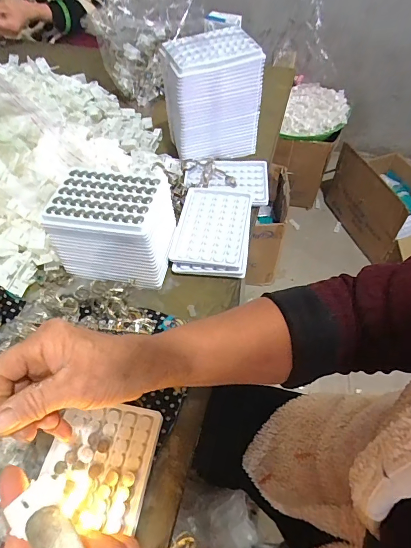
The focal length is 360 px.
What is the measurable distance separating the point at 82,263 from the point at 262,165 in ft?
1.048

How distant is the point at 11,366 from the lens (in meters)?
0.240

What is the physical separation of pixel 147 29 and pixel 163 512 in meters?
0.758

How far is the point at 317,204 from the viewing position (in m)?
1.478

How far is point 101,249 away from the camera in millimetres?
420

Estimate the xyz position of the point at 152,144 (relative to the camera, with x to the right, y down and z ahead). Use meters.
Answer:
(-0.090, -0.222, 0.609)

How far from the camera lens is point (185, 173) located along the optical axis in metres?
0.573

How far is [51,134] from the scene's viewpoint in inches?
19.74

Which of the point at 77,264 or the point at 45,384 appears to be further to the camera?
the point at 77,264

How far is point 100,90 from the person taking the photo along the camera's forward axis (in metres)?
0.706

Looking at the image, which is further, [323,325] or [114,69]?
[114,69]

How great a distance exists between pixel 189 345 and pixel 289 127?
1.215 metres

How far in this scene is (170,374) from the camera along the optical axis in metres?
0.272

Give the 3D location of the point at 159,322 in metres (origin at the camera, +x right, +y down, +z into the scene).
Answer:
(-0.054, 0.058, 0.422)

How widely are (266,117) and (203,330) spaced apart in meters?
0.612

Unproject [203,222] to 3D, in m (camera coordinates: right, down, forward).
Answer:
(-0.003, -0.071, 0.491)

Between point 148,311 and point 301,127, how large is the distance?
1093 mm

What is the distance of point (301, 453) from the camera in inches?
18.06

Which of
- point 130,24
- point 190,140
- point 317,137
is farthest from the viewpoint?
point 317,137

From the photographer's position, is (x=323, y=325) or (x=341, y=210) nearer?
(x=323, y=325)

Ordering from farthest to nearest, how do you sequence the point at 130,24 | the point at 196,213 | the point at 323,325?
the point at 130,24
the point at 196,213
the point at 323,325

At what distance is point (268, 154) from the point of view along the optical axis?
852mm

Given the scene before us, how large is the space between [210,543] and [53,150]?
2.634ft
